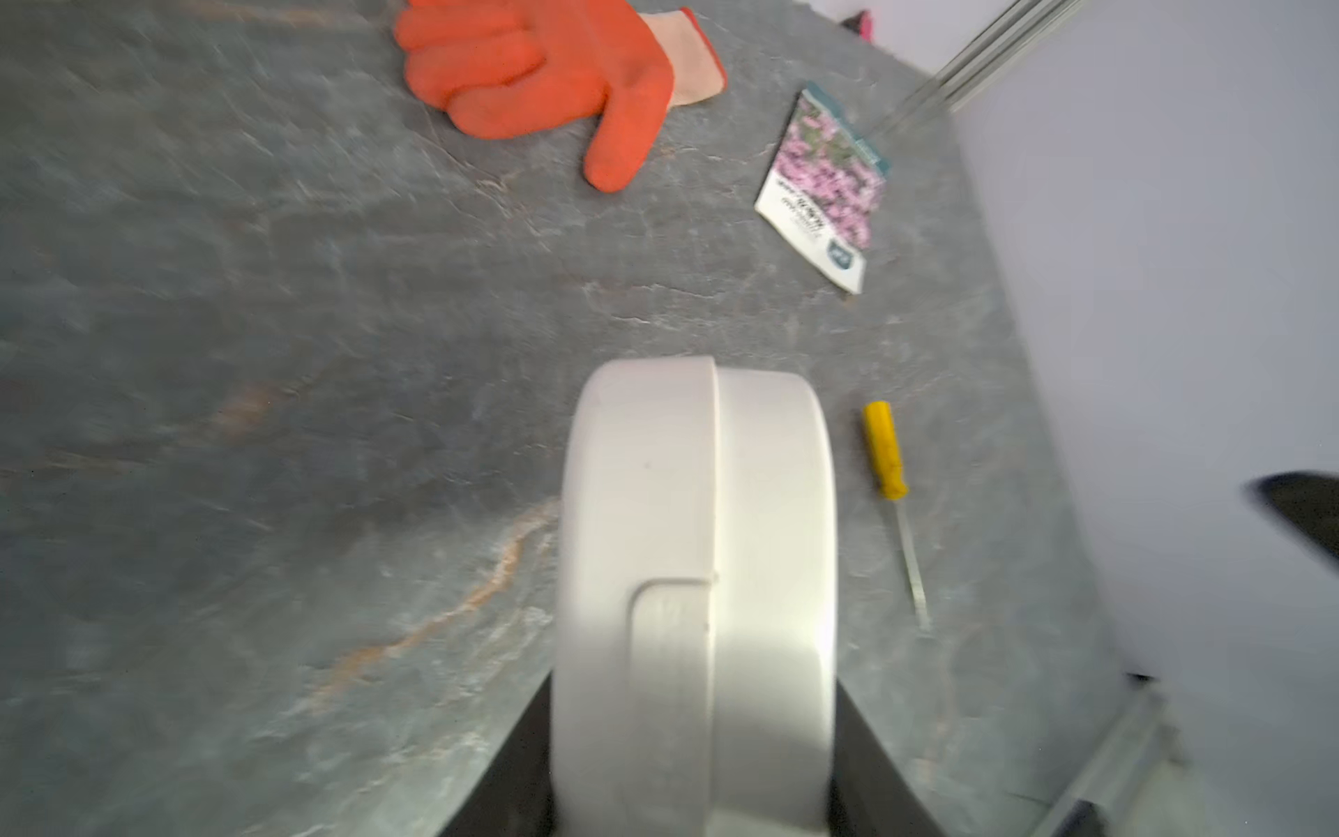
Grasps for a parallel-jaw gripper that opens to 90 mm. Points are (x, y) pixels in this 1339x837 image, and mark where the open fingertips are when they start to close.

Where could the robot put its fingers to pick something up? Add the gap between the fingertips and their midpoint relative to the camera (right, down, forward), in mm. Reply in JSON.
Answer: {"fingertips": [[859, 395], [893, 510]], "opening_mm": 84, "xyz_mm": [154, 28, 360]}

